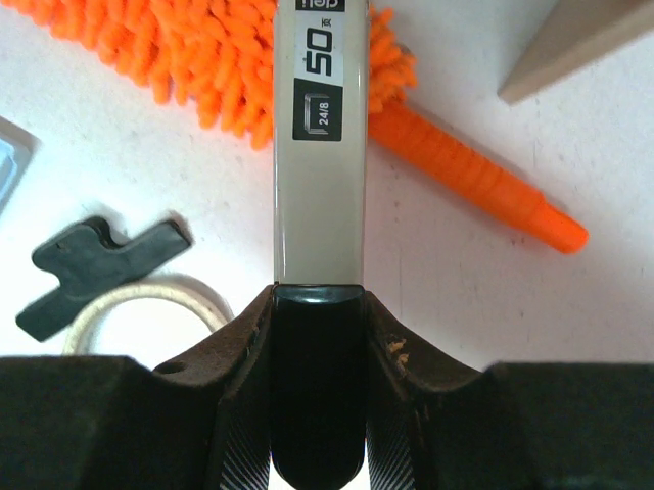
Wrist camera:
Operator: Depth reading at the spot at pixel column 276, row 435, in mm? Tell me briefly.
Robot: It's about 115 millimeters away.
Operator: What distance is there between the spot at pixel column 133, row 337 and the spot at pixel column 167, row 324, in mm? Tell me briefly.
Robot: About 20 millimeters, straight-line.
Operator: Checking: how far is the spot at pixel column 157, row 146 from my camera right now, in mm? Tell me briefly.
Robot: Estimated at 224 millimeters.
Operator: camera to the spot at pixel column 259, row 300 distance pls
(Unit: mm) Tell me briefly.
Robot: Approximately 135 millimeters.
